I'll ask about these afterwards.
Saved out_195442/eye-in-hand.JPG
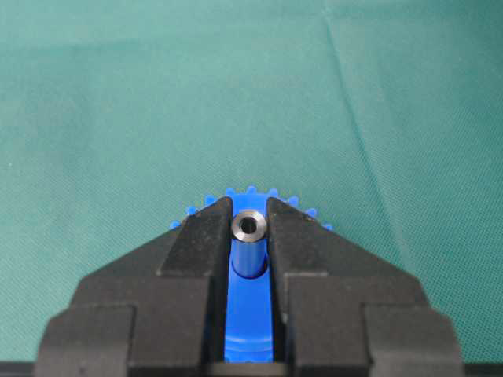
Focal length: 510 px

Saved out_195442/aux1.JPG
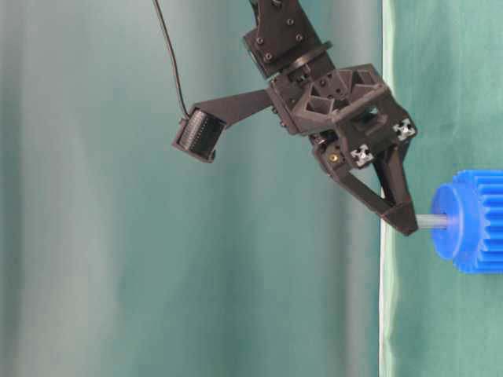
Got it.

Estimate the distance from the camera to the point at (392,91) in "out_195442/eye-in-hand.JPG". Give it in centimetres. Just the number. 28.3
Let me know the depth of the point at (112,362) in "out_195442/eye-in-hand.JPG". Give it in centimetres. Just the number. 7.8
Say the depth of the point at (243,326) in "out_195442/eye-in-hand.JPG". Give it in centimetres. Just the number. 17.8
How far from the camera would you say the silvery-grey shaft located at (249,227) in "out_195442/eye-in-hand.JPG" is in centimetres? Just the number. 15.0
